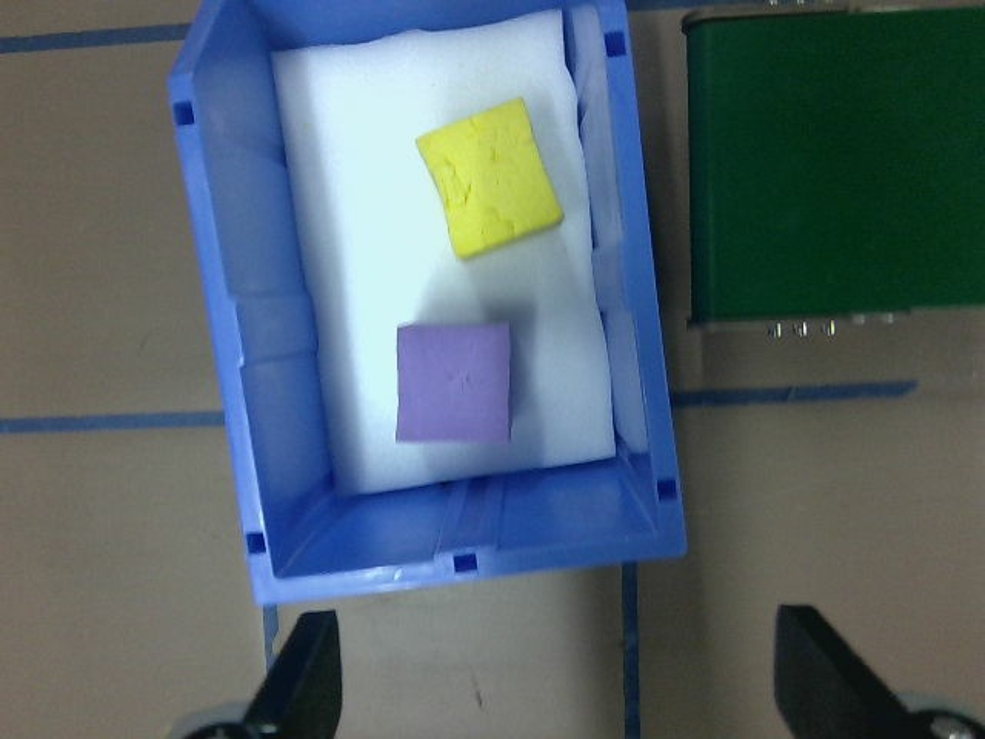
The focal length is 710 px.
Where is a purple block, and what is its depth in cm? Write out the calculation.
Pixel: (454, 381)
Opposite edges: (453, 440), (455, 324)
Apparent span = √((455 − 453)² + (440 − 324)²) = 116 px
True span ≈ 6.0 cm
Depth = focal length × true span / apparent span = 710 × 6.0 / 116 = 36.7 cm
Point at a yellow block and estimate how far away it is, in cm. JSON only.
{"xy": [488, 176], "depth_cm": 36.3}
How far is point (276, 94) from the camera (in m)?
0.405
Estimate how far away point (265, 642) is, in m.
0.486
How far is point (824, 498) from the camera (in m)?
0.459
